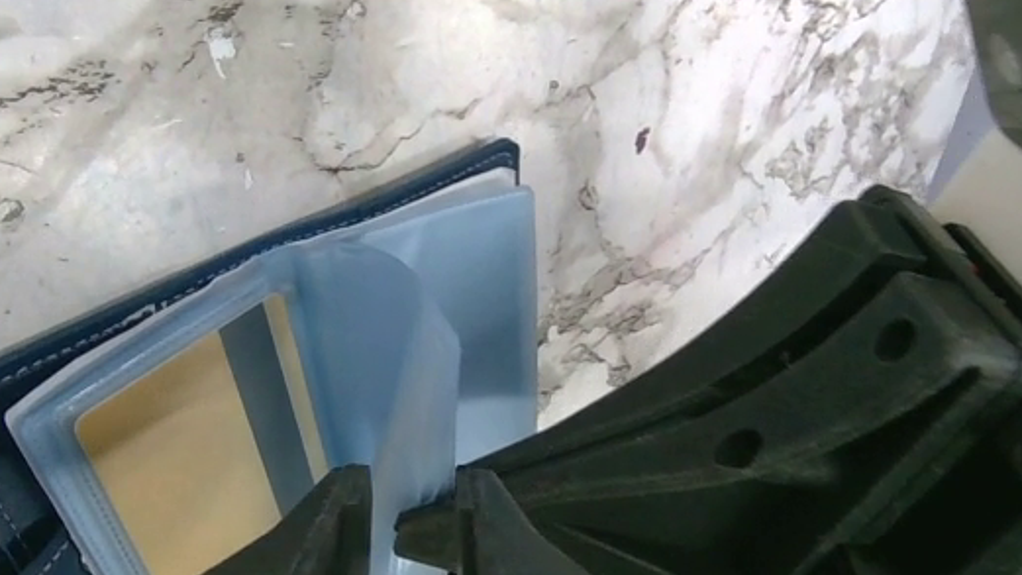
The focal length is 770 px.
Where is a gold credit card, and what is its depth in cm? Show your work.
Location: (203, 452)
Opposite edges: (114, 509), (309, 389)
Apparent size = √((309 - 114)² + (509 - 389)²) = 229 px
Physical size ≈ 5.3 cm
Distance from the camera = focal length × physical size / apparent size = 770 × 5.3 / 229 = 17.8 cm
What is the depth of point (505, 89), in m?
0.216
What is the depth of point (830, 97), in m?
0.388
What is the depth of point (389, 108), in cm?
19.0
